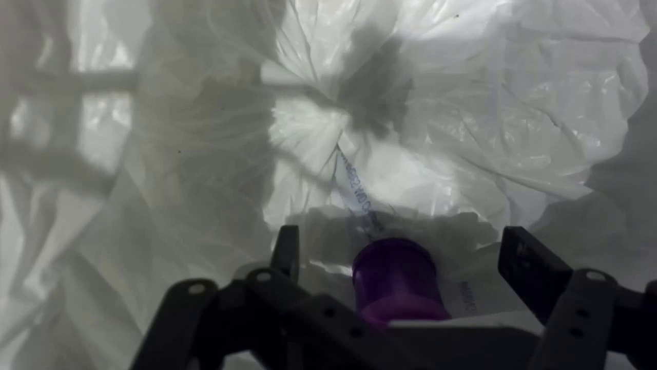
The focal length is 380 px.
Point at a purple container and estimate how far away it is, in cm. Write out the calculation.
Position in the image: (395, 287)
Edges: (354, 286), (436, 276)
Apparent size = √((436 - 354)² + (286 - 276)²) = 83 px
Real size ≈ 4.1 cm
Depth = focal length · real size / apparent size = 380 · 4.1 / 83 = 18.8 cm
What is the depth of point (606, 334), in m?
0.085
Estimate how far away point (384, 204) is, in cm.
19.4
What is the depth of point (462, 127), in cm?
17.6
